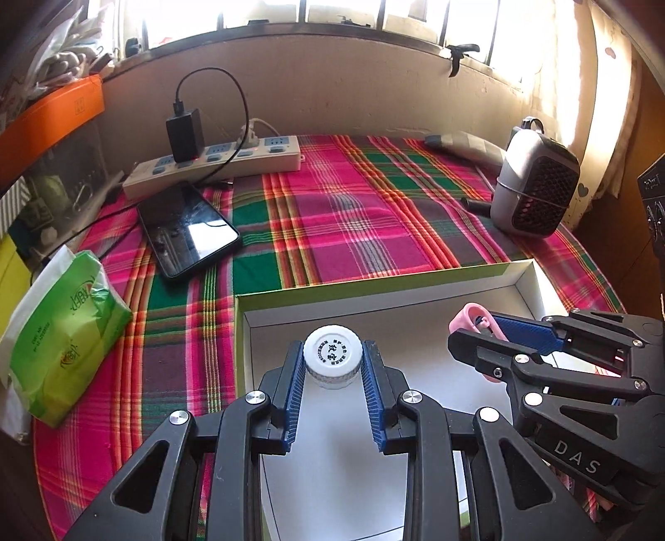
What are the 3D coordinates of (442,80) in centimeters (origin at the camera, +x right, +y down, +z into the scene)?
(22.5, -41.5, 36.7)

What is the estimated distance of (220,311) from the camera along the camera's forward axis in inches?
6.67

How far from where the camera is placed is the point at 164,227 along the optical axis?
20.9 cm

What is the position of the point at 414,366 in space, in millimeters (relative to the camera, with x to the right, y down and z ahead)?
(53, 53, 153)

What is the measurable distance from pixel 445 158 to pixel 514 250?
239 millimetres

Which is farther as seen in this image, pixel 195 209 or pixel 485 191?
pixel 485 191

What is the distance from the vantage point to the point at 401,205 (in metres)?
0.269

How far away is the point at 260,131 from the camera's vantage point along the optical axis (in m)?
0.349

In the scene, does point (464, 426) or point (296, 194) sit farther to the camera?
point (296, 194)

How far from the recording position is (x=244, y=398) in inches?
3.05

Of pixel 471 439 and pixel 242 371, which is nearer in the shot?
pixel 471 439

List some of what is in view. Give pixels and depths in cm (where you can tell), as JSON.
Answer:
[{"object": "black phone", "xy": [187, 229], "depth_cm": 20.9}, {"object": "small white-capped bottle", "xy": [333, 358], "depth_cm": 10.8}, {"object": "plaid tablecloth", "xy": [366, 225], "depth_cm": 24.1}, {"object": "pink clip", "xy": [472, 315], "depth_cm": 13.2}, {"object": "small grey heater", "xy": [532, 192], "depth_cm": 20.4}, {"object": "green tissue pack", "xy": [62, 337]}]

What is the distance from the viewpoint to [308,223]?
0.769 feet

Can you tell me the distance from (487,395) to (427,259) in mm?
127

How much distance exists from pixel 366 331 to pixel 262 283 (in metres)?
0.084

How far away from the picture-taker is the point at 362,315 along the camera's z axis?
0.568 feet

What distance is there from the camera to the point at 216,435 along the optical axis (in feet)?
0.206

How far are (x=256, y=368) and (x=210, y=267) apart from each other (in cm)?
9.9
